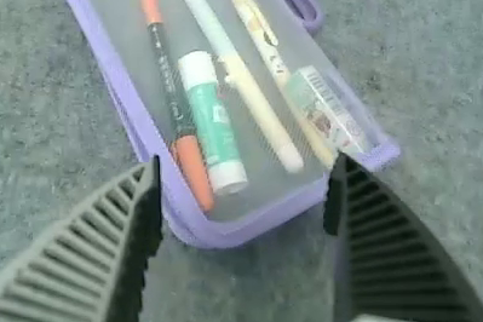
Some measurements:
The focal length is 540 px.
Looking at the pale mint-white marker at column 226, row 172, how wide is it (m)? Round it.
Approximately 0.02 m.
Please, the length of the pale mint-white marker at column 226, row 172 (m)? Round it.
It's about 0.09 m long.
Please give distance of the purple strap at column 302, row 3 from the pale mint-white marker at column 226, row 172. Give it in m. Round it.
Roughly 0.15 m.
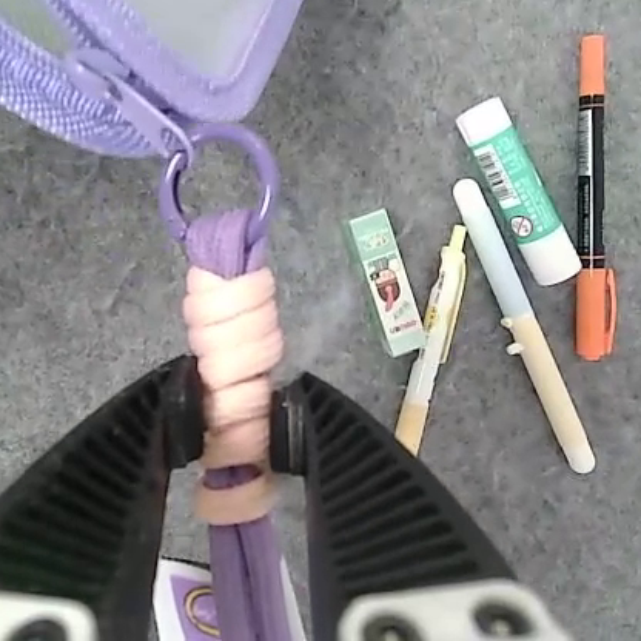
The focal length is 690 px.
Please, the length of the small box at column 372, row 241 (m)? Round it.
It's about 0.06 m long.
